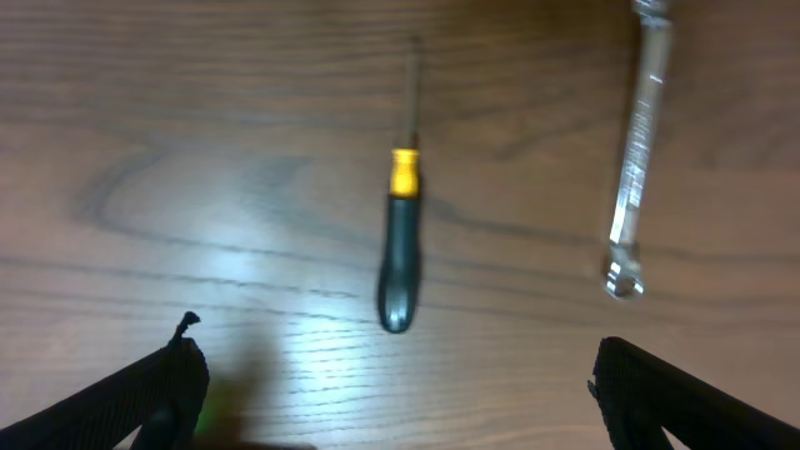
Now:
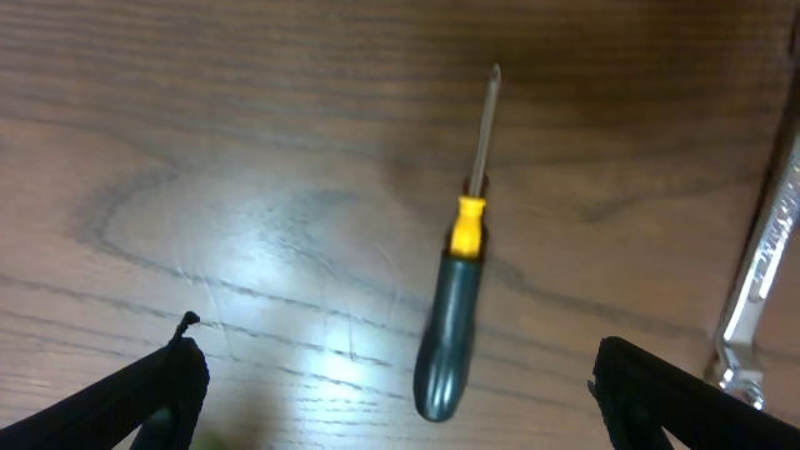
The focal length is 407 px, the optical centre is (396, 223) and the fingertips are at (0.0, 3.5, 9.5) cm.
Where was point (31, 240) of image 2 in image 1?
[37, 226]
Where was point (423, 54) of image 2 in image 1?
[355, 36]
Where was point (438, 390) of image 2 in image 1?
[394, 307]
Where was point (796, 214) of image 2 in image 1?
[648, 138]
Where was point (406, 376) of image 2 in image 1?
[371, 303]
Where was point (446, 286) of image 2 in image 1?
[393, 224]
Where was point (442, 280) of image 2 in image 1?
[390, 220]
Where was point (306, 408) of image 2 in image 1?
[293, 341]
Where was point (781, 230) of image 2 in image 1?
[640, 152]
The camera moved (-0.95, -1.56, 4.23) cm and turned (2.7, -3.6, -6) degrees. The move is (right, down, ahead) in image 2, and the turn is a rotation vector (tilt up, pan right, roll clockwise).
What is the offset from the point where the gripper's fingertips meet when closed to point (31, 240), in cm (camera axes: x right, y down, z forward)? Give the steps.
Match in image 1: (37, 226)
Lens distortion: small
Corrected for the turn = (37, 226) rotated by (-2.7, 3.6, 6) degrees = (81, 210)
Parallax in x = 81 - 31 = 50 px
Pixels from centre = 81 - 396 = -315 px
Depth = (focal length · move right - pixels from centre · move ahead) / parallax = (407 · (-0.95) - (-315) · 4.23) / 50 = (-386.65 - (-1332.45)) / 50 = 945.8 / 50 = 18.9 cm
Right of the camera ≈ -17.2 cm
Down from the camera ≈ 0.8 cm
From the fingertips = (right, down, depth) - fingertips = (-17.2, 0.8, 18.9) - (0.0, 3.5, 9.5) = (-17.2, -2.7, 9.4) cm
Would the fingertips close on that exact spot? no
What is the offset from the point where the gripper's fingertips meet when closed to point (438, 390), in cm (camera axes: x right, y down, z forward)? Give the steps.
Match in image 1: (394, 307)
Lens distortion: small
Corrected for the turn = (394, 307) rotated by (-2.7, 3.6, 6) degrees = (410, 328)
Parallax in y = 328 - 390 = -62 px
Pixels from centre = 328 - 223 = 105 px
Depth = (focal length · move down - pixels from centre · move ahead) / parallax = (407 · (-1.56) - 105 · 4.23) / (-62) = (-634.92 - 444.15) / (-62) = -1079.07 / (-62) = 17.4 cm
Right of the camera = (x - centre x) · depth / focal length = (438 - 396) · 17.4 / 407 = 1.8 cm
Down from the camera = (y - centre y) · depth / focal length = (390 - 223) · 17.4 / 407 = 7.1 cm
From the fingertips = (right, down, depth) - fingertips = (1.8, 7.1, 17.4) - (0.0, 3.5, 9.5) = (1.8, 3.6, 7.9) cm
Would the fingertips close on that exact spot? no
